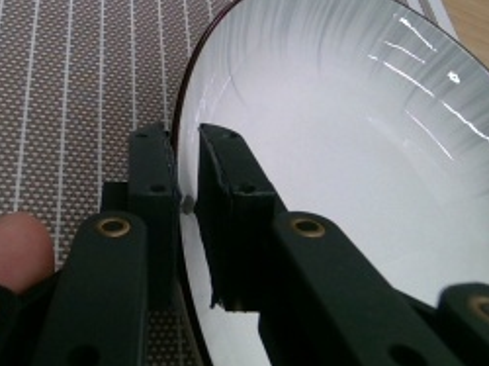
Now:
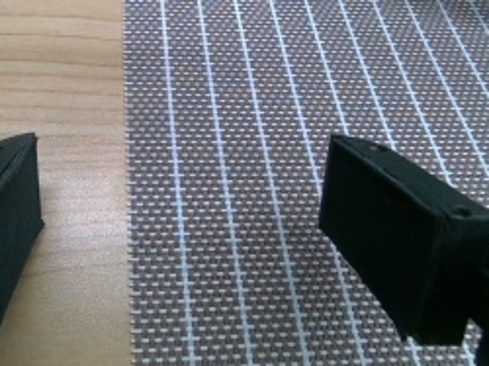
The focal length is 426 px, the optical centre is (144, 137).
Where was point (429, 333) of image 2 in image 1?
on the gripper
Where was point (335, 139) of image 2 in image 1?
on the gripper
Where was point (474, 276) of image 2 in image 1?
on the gripper
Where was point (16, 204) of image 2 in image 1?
on the gripper
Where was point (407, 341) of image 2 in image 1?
on the gripper
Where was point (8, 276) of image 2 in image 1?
on the gripper
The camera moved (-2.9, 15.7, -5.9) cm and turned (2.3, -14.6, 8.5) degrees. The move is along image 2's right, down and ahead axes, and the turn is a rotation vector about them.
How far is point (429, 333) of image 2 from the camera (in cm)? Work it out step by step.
Match in image 1: it moves with the camera, so can't triangulate
Estimated depth ≈ 6.8 cm
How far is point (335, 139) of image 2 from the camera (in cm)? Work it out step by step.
Match in image 1: it moves with the camera, so can't triangulate
Estimated depth ≈ 8.8 cm
